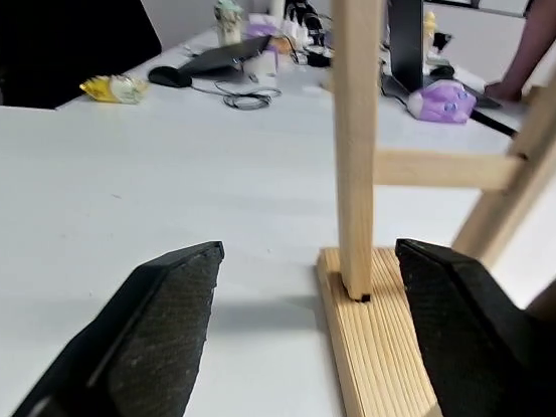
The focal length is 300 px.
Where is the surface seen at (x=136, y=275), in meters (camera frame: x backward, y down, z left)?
(-0.071, 0.015, 0.032)

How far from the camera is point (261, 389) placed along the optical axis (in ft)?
0.666

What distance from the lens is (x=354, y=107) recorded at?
0.156 metres

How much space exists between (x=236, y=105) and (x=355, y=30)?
574mm

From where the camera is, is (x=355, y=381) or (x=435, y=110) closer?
(x=355, y=381)

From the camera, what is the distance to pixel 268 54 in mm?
907

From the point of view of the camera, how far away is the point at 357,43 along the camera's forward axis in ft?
0.470

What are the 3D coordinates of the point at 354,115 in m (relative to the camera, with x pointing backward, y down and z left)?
(-0.158, -0.048, -0.039)

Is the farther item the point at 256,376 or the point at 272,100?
the point at 272,100

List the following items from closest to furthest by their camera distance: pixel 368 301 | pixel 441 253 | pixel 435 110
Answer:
pixel 441 253
pixel 368 301
pixel 435 110

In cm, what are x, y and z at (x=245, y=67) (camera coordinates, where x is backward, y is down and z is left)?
(-90.7, -39.8, 8.9)

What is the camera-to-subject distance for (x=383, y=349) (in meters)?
0.203

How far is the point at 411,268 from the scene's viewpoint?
87 millimetres

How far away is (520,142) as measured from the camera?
0.201 metres

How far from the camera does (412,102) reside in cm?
72.8

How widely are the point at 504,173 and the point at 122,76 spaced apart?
659 mm

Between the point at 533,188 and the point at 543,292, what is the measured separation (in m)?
0.180

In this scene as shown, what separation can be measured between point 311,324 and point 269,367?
0.050m

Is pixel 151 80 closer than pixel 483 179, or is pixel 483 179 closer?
pixel 483 179

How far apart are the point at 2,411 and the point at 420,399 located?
0.849 feet

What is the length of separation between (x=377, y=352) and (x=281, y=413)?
0.248 ft

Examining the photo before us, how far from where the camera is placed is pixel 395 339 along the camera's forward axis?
209 mm

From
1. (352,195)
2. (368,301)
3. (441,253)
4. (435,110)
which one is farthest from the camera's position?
(435,110)
